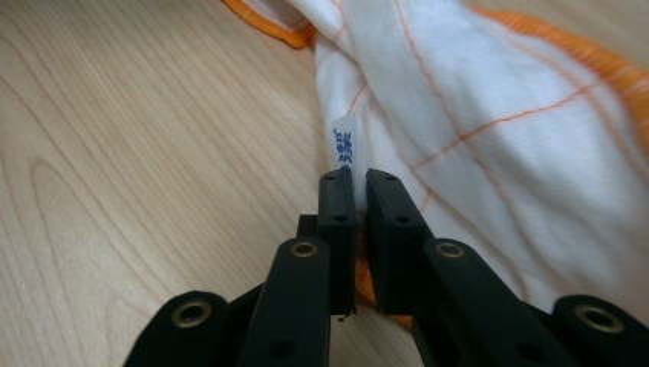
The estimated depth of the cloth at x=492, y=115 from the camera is 8.0 centimeters.
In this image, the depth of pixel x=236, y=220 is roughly 11.6 centimeters.
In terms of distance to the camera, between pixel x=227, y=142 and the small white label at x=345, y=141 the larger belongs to pixel x=227, y=142.
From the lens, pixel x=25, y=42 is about 13.9 centimeters away.
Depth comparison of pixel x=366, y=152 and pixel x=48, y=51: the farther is pixel x=48, y=51.
